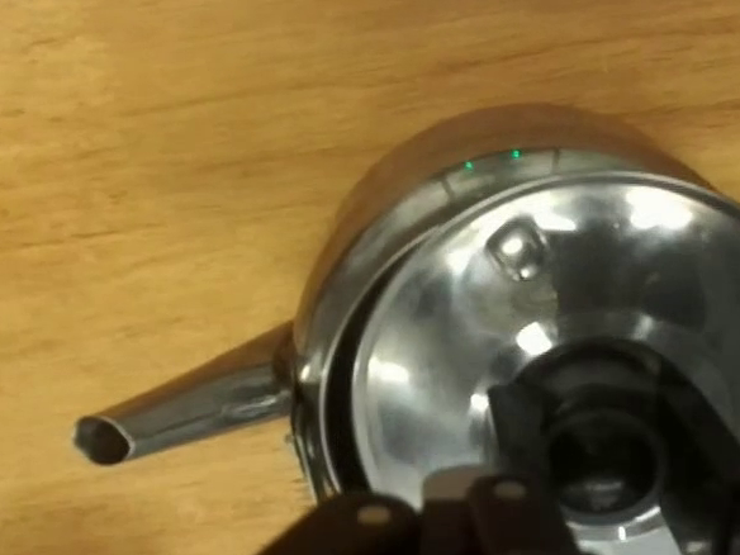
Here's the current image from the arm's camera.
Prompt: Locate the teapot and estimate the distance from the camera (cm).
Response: (502, 143), 17.3 cm

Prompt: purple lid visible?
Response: No.

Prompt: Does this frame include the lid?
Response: Yes.

